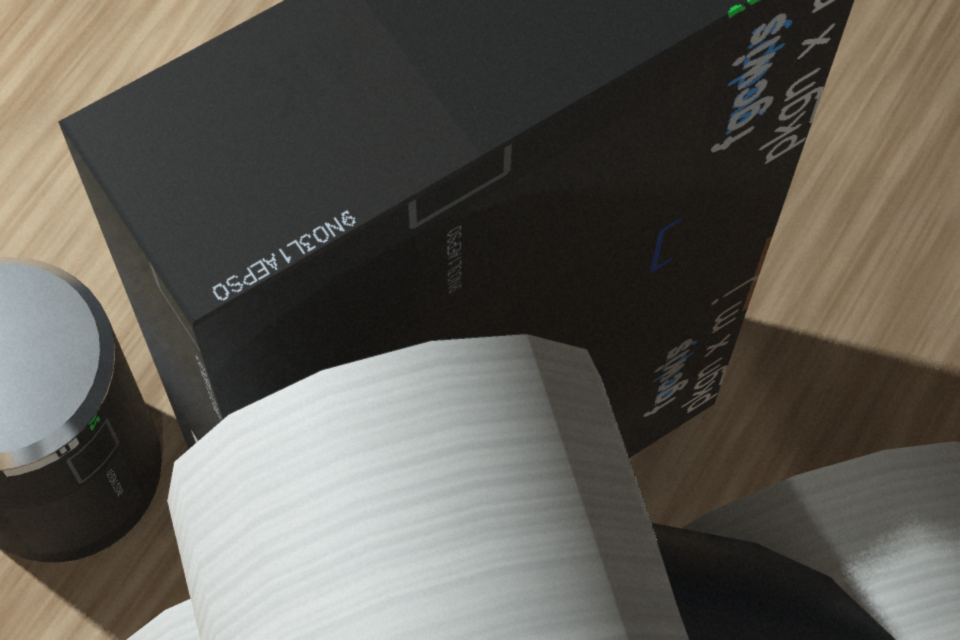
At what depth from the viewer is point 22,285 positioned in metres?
0.595

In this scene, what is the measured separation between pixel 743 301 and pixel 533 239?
0.171m

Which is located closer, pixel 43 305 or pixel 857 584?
pixel 857 584

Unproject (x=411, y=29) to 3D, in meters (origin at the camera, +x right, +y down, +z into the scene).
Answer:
(-0.015, -0.065, 0.411)

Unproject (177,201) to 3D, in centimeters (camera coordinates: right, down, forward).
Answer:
(-6.5, -2.5, 39.3)

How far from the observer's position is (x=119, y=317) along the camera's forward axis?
71.1 cm

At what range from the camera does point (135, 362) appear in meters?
0.703

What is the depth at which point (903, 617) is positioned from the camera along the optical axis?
0.438m

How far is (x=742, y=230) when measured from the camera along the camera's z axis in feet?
1.787

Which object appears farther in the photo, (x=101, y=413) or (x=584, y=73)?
(x=101, y=413)

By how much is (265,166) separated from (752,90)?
13.2 cm

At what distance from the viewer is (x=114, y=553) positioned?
673 mm

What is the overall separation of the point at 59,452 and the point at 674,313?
0.198 metres

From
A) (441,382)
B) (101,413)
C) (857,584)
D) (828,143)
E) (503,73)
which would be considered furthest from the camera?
(828,143)

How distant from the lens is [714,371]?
2.160 feet

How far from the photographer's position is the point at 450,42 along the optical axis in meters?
0.410

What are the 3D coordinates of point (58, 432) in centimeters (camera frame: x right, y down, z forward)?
(-13.2, 3.5, 57.5)

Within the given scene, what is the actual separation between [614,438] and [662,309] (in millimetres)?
161

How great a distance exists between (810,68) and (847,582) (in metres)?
0.130

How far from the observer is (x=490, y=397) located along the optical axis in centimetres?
38.4

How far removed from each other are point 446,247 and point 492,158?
0.033 m

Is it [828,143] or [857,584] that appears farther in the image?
[828,143]

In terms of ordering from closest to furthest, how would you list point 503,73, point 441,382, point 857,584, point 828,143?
1. point 441,382
2. point 503,73
3. point 857,584
4. point 828,143
